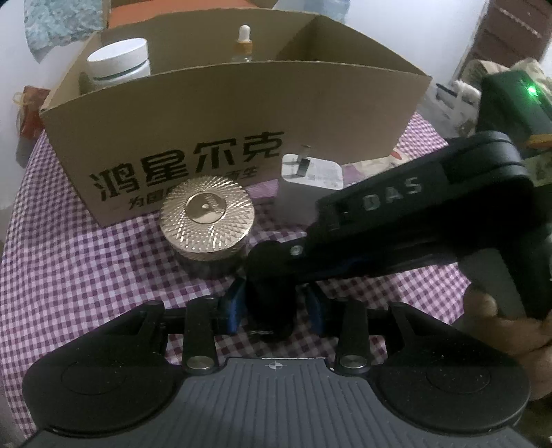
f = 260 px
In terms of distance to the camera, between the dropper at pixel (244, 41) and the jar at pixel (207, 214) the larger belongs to the dropper.
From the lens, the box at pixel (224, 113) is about 6 inches away.
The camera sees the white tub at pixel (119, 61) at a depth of 5 inches.
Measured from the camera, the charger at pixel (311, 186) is 6 inches away.
